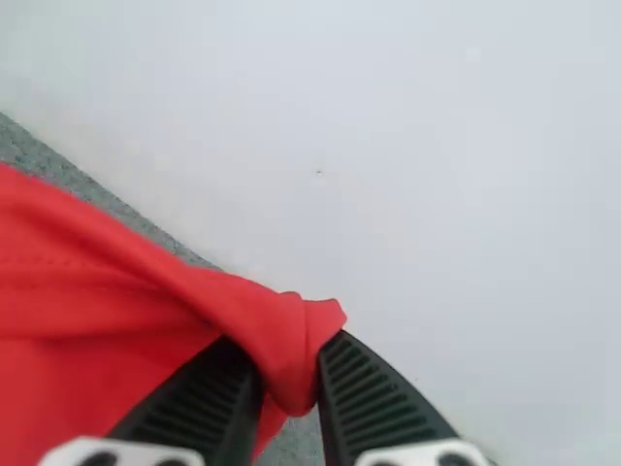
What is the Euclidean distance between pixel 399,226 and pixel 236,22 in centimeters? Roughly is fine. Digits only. 17
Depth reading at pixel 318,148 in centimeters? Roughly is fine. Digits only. 28
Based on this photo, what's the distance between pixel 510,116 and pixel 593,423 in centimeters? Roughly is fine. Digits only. 30
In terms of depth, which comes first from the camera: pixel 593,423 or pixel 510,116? pixel 510,116
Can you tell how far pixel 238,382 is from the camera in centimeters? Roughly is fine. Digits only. 10
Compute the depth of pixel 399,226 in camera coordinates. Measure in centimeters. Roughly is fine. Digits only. 31
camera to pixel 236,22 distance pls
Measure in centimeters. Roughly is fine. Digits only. 26
